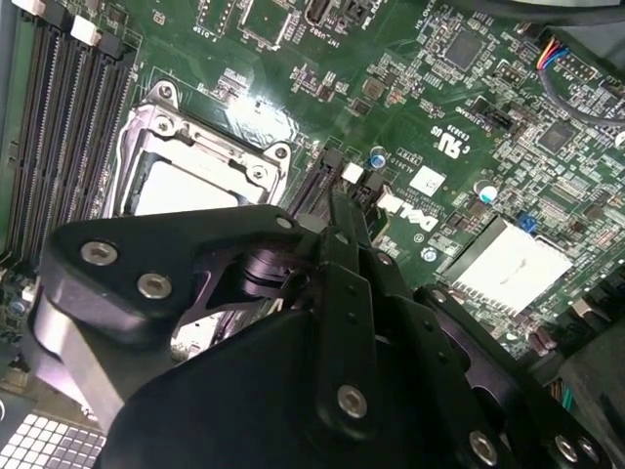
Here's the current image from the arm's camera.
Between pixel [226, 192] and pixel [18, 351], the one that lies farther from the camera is pixel [18, 351].
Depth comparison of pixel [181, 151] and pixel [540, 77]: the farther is pixel [181, 151].
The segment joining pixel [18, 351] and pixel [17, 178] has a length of 13.2 cm.
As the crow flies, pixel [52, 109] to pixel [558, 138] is 22.4 cm.
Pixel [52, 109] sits 17.0 cm from the camera.
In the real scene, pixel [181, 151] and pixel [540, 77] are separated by 14.9 cm, point to point.
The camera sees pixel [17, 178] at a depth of 19.0 cm.
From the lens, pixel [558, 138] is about 16.9 cm away.
